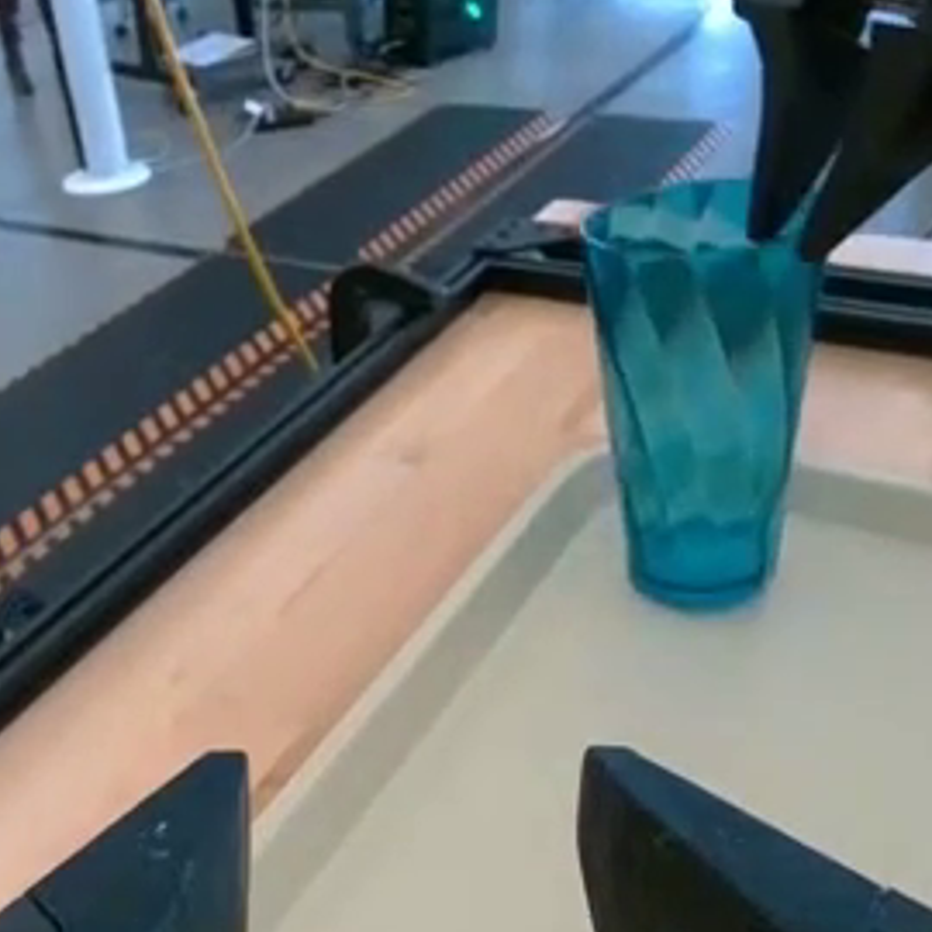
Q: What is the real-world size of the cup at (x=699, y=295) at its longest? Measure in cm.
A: 17.0 cm
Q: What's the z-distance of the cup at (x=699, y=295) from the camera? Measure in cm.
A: 39.0 cm
